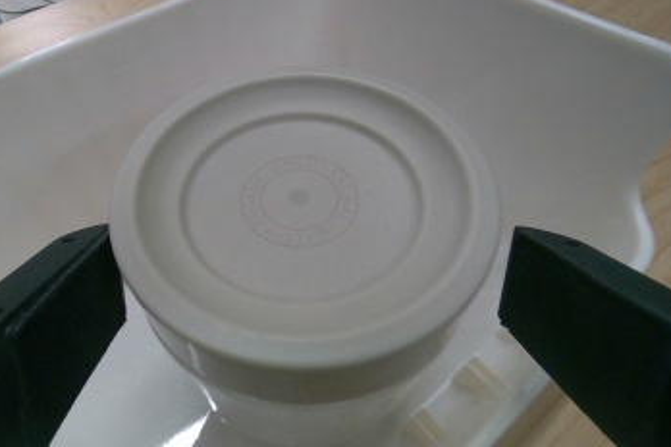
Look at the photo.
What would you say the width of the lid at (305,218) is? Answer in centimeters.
Roughly 7.4cm.
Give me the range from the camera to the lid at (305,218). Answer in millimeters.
It's 88mm away.
